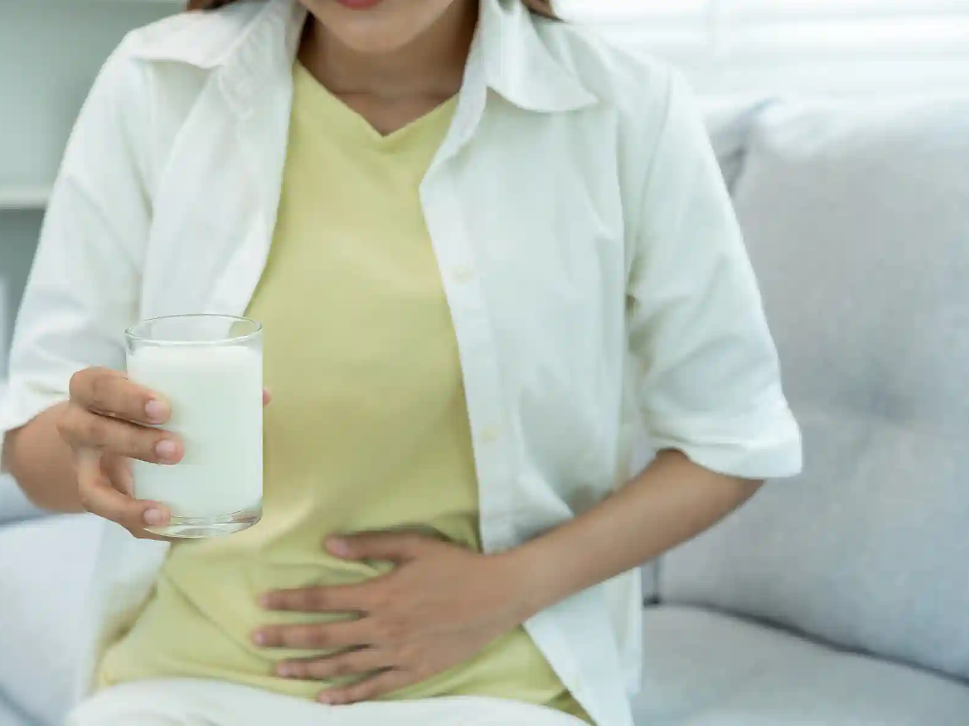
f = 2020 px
Hey, how wide's the glass of milk seen at column 204, row 420?
A) 7.1 cm B) 24.6 cm C) 13.2 cm
A
I'd like the real length of the glass of milk seen at column 204, row 420, please.
A) 11.7 cm B) 1.7 cm C) 6.1 cm D) 3.2 cm
A
distance camera the glass of milk seen at column 204, row 420
A) 55.4 cm B) 387.9 cm C) 106.0 cm D) 202.8 cm
C
